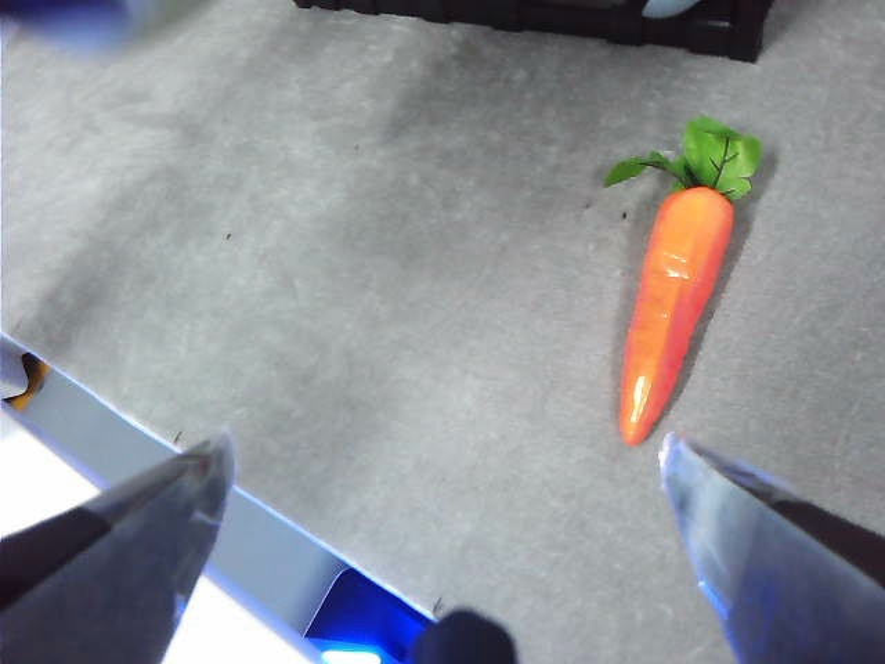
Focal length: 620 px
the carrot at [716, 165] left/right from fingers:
0.144 m right
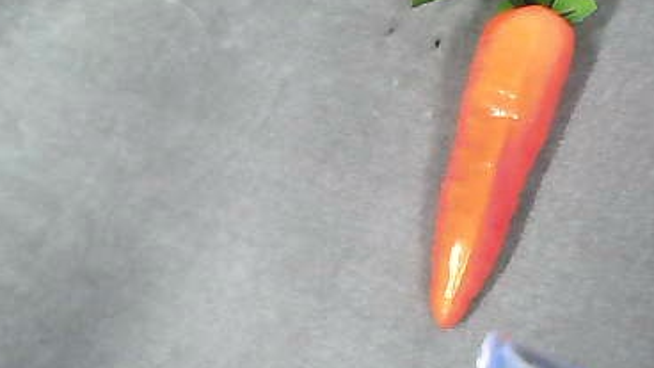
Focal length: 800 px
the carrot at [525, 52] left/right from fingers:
0.131 m right
